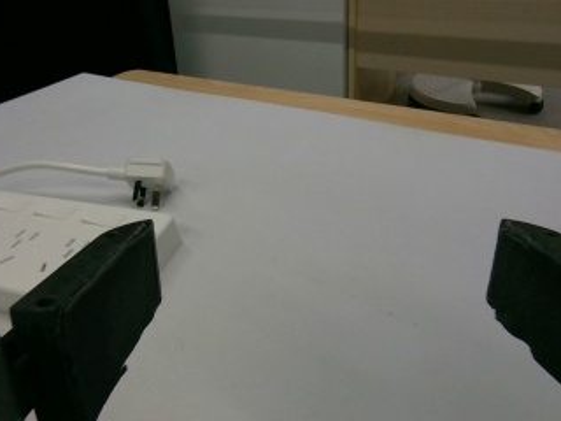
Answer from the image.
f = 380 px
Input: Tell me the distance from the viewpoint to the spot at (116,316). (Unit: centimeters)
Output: About 7.4 cm.
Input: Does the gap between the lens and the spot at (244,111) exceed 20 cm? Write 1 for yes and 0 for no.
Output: 1
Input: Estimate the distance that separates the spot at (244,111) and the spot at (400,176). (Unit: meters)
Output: About 0.224 m.
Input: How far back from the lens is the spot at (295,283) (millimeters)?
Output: About 241 mm.
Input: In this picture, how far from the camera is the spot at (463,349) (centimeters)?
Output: About 19.3 cm.
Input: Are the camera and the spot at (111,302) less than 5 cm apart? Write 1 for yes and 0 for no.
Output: 0
